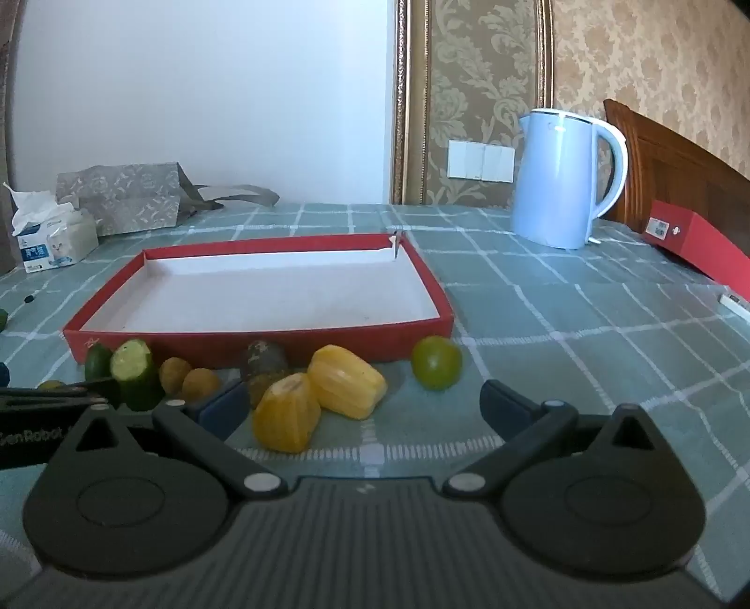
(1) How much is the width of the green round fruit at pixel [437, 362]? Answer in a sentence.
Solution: The real width of the green round fruit at pixel [437, 362] is roughly 0.03 m.
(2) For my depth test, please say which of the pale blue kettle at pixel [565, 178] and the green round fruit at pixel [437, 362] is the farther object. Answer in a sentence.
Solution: In this photo, of the pale blue kettle at pixel [565, 178] and the green round fruit at pixel [437, 362], the more distant one is the pale blue kettle.
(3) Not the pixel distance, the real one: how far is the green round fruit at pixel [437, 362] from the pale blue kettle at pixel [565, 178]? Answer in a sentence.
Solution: The segment joining the green round fruit at pixel [437, 362] and the pale blue kettle at pixel [565, 178] has a length of 0.46 m.
